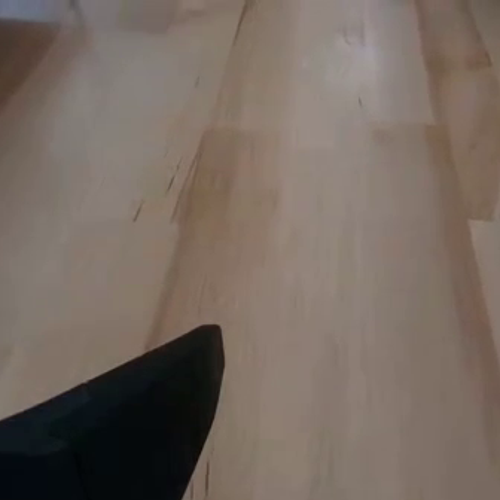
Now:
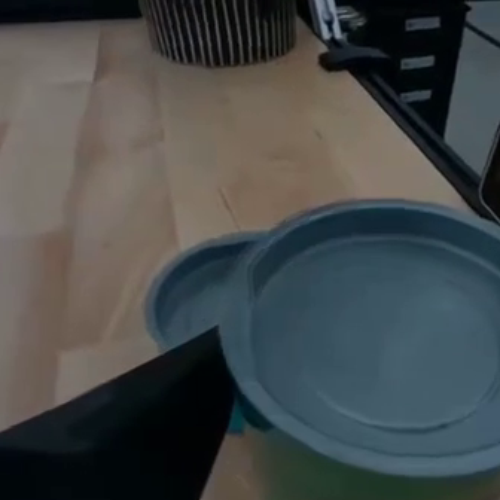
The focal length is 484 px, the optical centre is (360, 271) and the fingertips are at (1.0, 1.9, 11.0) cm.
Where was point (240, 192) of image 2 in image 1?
out of view
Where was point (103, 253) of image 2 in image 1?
[472, 152]
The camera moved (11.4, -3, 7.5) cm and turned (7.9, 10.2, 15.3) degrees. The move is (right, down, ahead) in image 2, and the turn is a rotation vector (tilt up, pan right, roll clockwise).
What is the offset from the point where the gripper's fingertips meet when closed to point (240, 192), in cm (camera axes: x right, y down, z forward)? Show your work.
Same point in image 1: out of view, so can't triangulate
Depth by eye ≈ 25.3 cm
Right of the camera = (x - centre x) × depth / focal length = (240 - 360) × 25.3 / 484 = -6.3 cm
Down from the camera = (y - centre y) × depth / focal length = (192 - 271) × 25.3 / 484 = -4.1 cm
Offset = (right, down, depth) - fingertips = (-6.3, -4.1, 25.3) - (1.0, 1.9, 11.0) = (-7.3, -6.0, 14.3) cm
Between the fingers? no
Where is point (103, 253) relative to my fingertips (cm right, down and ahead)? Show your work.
Same point in image 1: (472, 152)
Lens distortion: small
Without the rotation = (472, 152) rotated by (-7.9, -10.2, -15.3) degrees = (358, 209)
Shift in x = 358 - 103 = 255 px
Pixels from centre = 358 - 360 = -2 px
Depth = (focal length × move right - pixels from centre × move ahead) / shift = (484 × 11.4 - (-2) × 7.5) / 255 = (5517.6 - (-15)) / 255 = 5532.6 / 255 = 21.7 cm
Right of the camera = (x - centre x) × depth / focal length = (103 - 360) × 21.7 / 484 = -11.5 cm
Down from the camera = (y - centre y) × depth / focal length = (253 - 271) × 21.7 / 484 = -0.8 cm
Offset = (right, down, depth) - fingertips = (-11.5, -0.8, 21.7) - (1.0, 1.9, 11.0) = (-12.5, -2.7, 10.7) cm
Between the fingers? no
